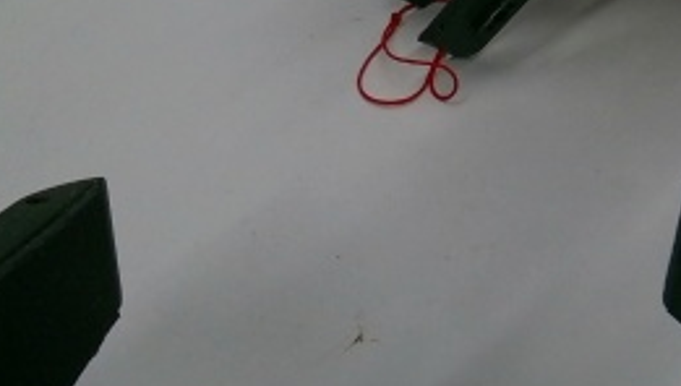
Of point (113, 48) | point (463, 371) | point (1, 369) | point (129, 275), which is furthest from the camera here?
point (113, 48)

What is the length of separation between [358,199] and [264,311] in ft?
0.162

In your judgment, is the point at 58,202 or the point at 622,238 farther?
the point at 622,238

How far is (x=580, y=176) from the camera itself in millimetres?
196

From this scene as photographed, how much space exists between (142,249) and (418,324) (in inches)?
3.71

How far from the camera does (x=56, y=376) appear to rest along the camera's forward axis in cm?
7.7

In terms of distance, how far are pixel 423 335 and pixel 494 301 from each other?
0.081ft

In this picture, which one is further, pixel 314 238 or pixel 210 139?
pixel 210 139

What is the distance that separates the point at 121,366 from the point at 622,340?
0.491 ft

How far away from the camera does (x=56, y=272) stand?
0.077 meters

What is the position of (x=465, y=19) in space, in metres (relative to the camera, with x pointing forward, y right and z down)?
(0.206, 0.046, -0.064)

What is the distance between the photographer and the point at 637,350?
0.165 m

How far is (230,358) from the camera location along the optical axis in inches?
6.69

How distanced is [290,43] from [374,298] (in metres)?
0.116

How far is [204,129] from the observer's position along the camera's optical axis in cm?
21.5

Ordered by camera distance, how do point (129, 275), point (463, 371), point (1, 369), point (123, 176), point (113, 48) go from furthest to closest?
1. point (113, 48)
2. point (123, 176)
3. point (129, 275)
4. point (463, 371)
5. point (1, 369)

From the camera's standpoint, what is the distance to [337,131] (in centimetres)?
21.1

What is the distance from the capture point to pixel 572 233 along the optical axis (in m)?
0.185

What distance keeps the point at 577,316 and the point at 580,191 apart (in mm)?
45

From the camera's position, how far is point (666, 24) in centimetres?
23.1

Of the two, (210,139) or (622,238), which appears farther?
(210,139)

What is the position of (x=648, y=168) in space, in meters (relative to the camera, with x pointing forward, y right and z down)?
(0.196, 0.108, -0.009)

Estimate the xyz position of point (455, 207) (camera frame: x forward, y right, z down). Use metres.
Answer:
(0.192, 0.039, 0.005)
